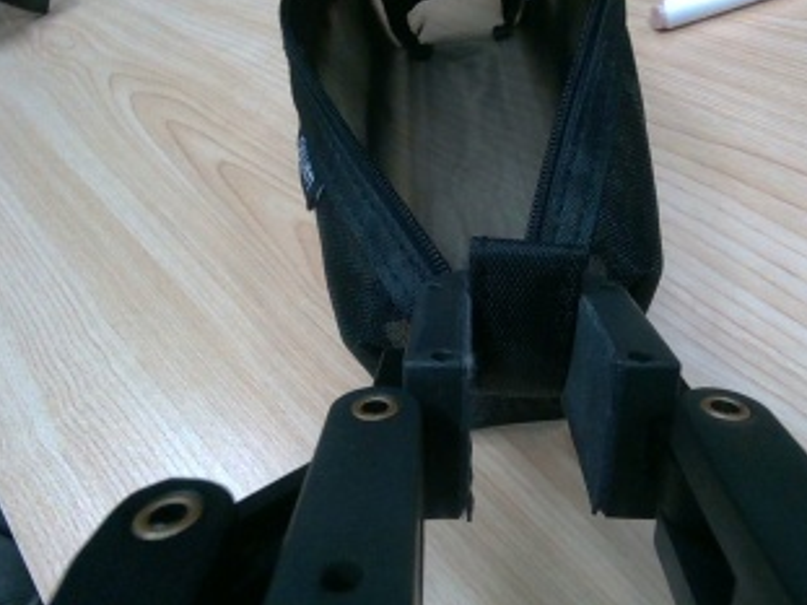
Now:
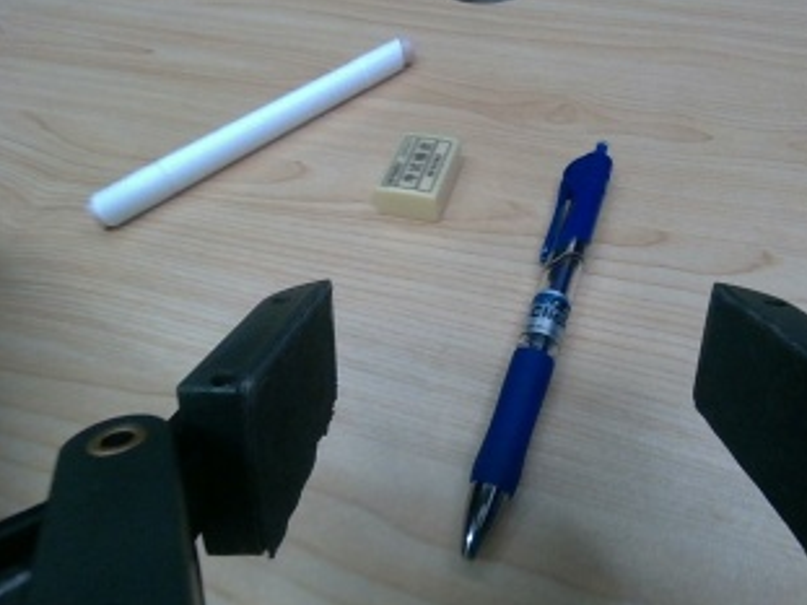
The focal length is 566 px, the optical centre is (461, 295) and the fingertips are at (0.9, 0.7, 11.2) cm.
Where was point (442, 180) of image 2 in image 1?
out of view
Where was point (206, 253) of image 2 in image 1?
[746, 60]
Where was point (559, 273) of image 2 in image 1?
out of view
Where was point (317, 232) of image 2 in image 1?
out of view
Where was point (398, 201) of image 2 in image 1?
out of view
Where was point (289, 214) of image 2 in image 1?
out of view
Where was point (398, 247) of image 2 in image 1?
out of view
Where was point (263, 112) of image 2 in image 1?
out of view
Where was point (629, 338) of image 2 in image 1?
out of view
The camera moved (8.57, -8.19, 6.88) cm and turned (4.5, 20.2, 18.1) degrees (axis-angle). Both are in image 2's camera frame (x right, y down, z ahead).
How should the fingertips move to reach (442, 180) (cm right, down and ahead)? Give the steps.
In image 1: out of view, so can't triangulate
Estimated depth ≈ 19.1 cm
Right of the camera = (x - centre x) × depth / focal length = (442 - 461) × 19.1 / 566 = -0.6 cm
Down from the camera = (y - centre y) × depth / focal length = (180 - 295) × 19.1 / 566 = -3.9 cm
From the fingertips = (right, down, depth) - fingertips = (-0.6, -3.9, 19.1) - (0.9, 0.7, 11.2) = (-1.5, -4.6, 7.9) cm
Would closing now pinch that exact spot? no
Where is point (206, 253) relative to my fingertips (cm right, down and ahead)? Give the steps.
In image 1: (746, 60)
Lens distortion: small
With the camera's turn undone = (746, 60) rotated by (-4.5, -20.2, -18.1) degrees = (456, 88)
Shift in x = 456 - 206 = 250 px
Pixels from centre = 456 - 461 = -5 px
Depth = (focal length × move right - pixels from centre × move ahead) / shift = (566 × 8.57 - (-5) × 6.88) / 250 = (4850.62 - (-34.4)) / 250 = 4885.02 / 250 = 19.5 cm
Right of the camera = (x - centre x) × depth / focal length = (206 - 461) × 19.5 / 566 = -8.8 cm
Down from the camera = (y - centre y) × depth / focal length = (253 - 295) × 19.5 / 566 = -1.4 cm
From the fingertips = (right, down, depth) - fingertips = (-8.8, -1.4, 19.5) - (0.9, 0.7, 11.2) = (-9.7, -2.1, 8.3) cm
Would closing now pinch that exact spot? no
